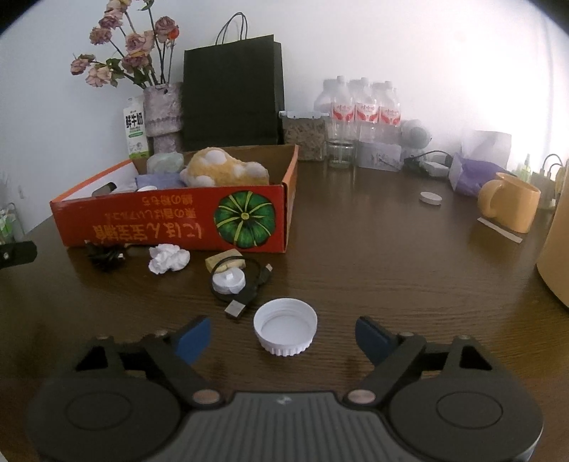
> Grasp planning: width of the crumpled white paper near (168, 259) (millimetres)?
26 millimetres
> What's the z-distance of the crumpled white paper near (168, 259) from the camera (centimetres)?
23.4 centimetres
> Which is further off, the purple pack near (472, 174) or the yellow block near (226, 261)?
The purple pack
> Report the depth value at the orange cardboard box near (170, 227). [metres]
0.257 metres
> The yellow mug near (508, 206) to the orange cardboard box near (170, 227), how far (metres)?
0.490 metres
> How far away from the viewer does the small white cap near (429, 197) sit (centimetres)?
39.4 centimetres
